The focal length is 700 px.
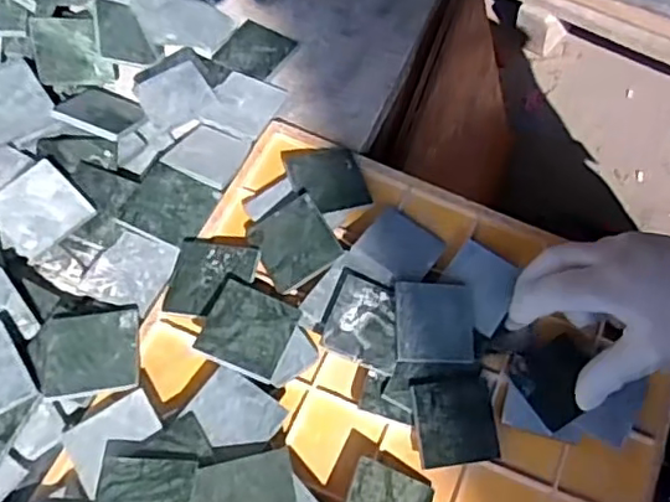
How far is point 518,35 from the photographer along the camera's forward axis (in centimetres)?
119.4

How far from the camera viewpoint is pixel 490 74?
35.26 inches

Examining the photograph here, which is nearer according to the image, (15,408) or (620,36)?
(15,408)

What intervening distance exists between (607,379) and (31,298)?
1.156ft

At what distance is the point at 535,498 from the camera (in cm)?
40.8

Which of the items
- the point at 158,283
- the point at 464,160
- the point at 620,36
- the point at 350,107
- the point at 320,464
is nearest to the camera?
the point at 320,464

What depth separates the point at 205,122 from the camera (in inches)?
20.83

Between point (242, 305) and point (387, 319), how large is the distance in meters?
0.09

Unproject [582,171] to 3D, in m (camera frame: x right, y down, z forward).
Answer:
(0.385, -0.124, 1.053)

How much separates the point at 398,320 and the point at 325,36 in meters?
0.26

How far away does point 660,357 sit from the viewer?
1.165 feet

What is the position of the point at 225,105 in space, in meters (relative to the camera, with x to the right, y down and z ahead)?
(-0.078, -0.106, 0.528)

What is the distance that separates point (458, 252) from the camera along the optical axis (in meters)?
0.47

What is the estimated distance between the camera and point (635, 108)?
1.10m

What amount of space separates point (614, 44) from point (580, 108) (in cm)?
12.7

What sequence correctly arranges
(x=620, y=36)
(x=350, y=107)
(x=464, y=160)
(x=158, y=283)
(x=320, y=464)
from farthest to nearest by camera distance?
(x=620, y=36) > (x=464, y=160) > (x=350, y=107) > (x=158, y=283) > (x=320, y=464)

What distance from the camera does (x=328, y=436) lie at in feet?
1.41

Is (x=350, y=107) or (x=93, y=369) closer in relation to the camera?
(x=93, y=369)

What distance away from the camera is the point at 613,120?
1.10 metres

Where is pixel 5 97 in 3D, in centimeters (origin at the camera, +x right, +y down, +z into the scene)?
(-21.7, -10.3, 50.7)

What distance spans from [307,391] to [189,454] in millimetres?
76

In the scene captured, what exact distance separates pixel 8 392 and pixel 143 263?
10.5 cm

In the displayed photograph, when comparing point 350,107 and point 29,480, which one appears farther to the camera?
point 350,107
